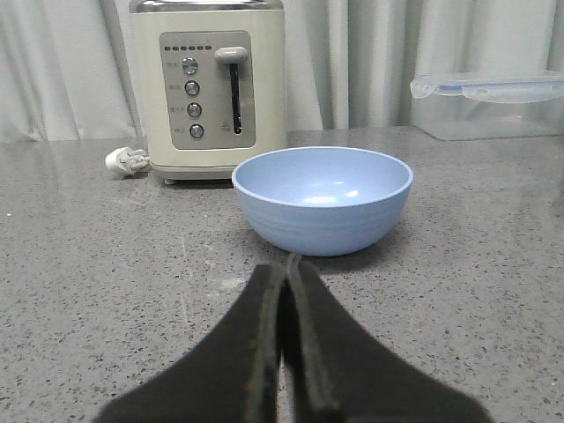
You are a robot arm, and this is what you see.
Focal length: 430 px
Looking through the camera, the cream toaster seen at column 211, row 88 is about 40.8 cm away.
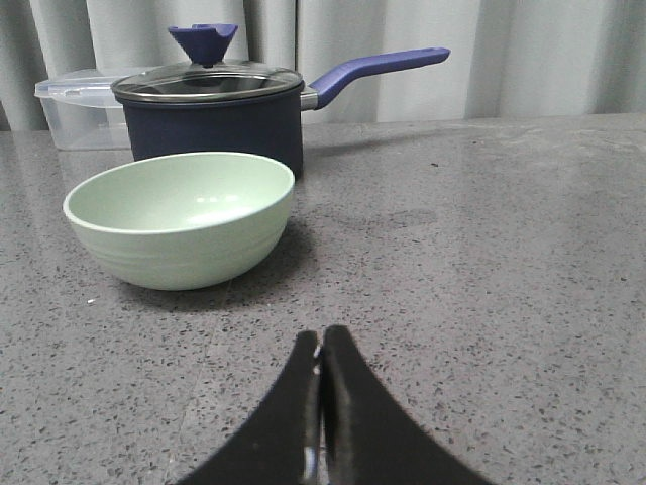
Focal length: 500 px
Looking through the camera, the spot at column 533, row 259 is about 32.2 cm away.
